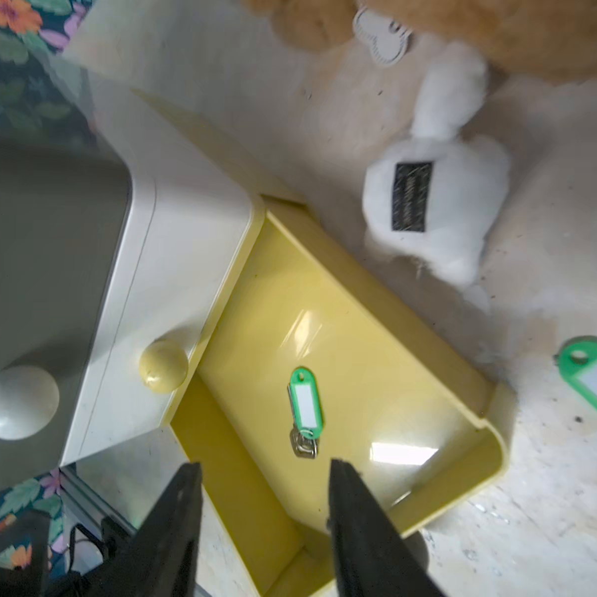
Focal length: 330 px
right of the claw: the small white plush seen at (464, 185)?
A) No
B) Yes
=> B
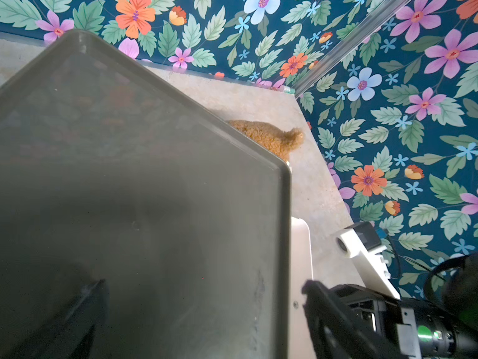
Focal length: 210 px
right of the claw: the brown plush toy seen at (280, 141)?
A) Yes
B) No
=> A
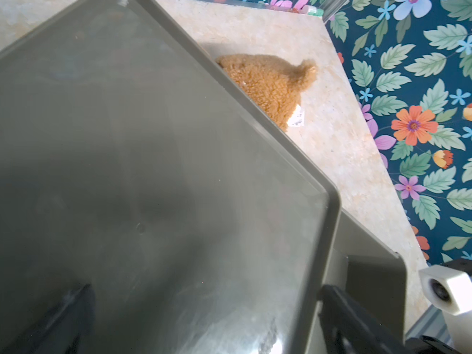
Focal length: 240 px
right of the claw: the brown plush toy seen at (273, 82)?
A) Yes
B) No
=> A
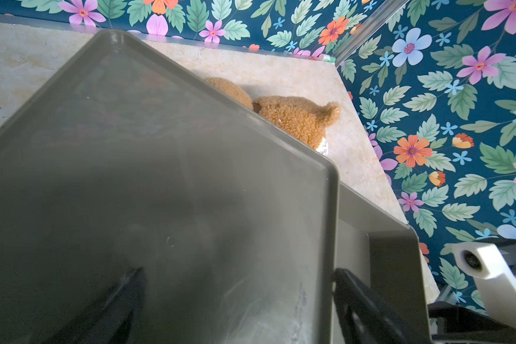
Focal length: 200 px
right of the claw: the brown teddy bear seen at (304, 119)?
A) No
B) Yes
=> B
